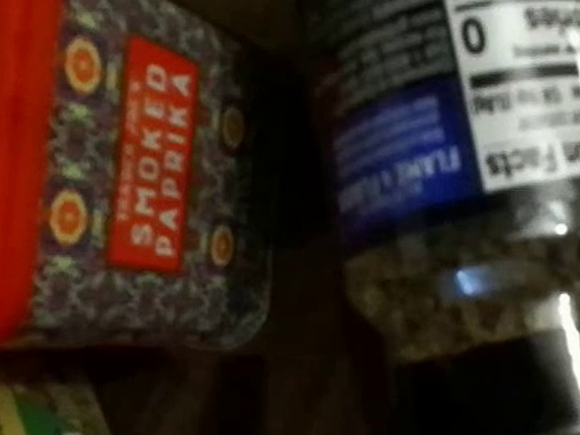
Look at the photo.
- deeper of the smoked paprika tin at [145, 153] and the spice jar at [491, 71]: The smoked paprika tin.
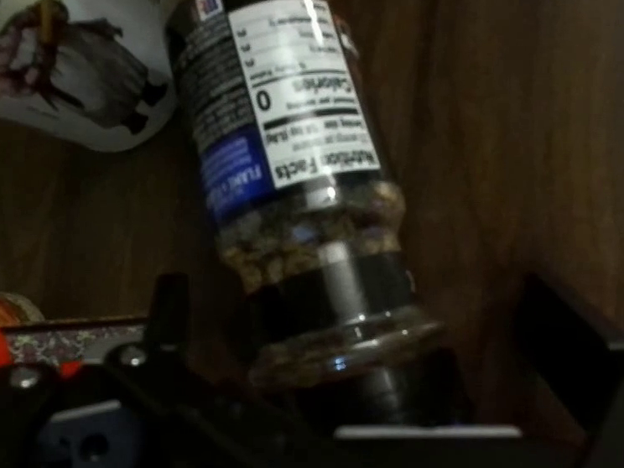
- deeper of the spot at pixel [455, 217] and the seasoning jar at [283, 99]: The spot at pixel [455, 217].
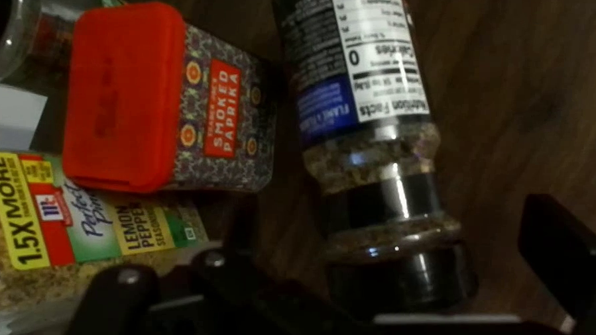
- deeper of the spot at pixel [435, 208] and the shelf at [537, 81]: The shelf at [537, 81].
